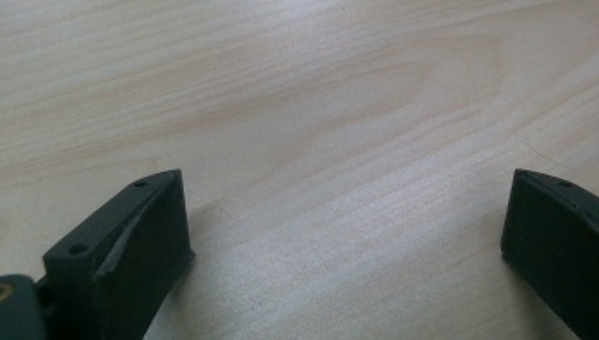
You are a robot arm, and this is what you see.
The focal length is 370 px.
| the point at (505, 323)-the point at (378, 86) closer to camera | point at (505, 323) |
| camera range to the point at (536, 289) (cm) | 8 |
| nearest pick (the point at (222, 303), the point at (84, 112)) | point at (222, 303) |
